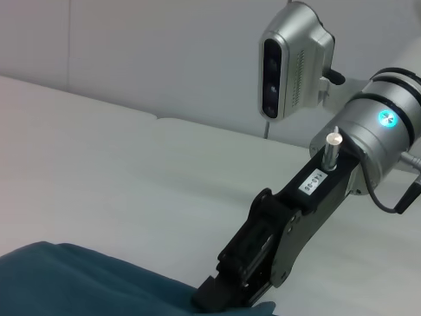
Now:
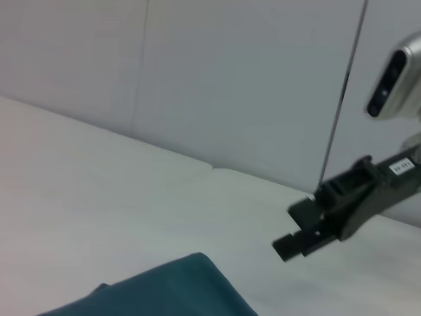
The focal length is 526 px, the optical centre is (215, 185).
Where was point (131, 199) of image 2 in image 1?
[67, 156]
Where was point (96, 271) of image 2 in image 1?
[29, 234]
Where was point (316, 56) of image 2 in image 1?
out of view
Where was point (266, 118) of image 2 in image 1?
[207, 61]
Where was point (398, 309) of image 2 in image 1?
[346, 244]
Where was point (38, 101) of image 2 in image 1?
out of view
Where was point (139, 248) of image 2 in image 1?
[76, 207]
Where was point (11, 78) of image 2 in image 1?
out of view
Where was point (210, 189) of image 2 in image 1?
[153, 140]
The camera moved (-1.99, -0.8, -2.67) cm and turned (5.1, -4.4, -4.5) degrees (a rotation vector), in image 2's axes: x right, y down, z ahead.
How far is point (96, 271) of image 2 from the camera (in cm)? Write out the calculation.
In image 1: (29, 234)
Lens distortion: small
Without the rotation = (29, 234) rotated by (-5.1, 4.4, 4.5) degrees = (67, 267)
Disparity in x = 67 − 96 = -29 px
Pixels from centre = 67 − 215 = -148 px
Depth = (focal length × move right − pixels from centre × move ahead) / disparity = (526 × (-1.99) − (-148) × (-2.67)) / (-29) = (-1046.74 − 395.16) / (-29) = -1441.9 / (-29) = 49.7 cm
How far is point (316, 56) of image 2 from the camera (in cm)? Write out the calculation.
In image 1: out of view, so can't triangulate
Depth ≈ 84.6 cm
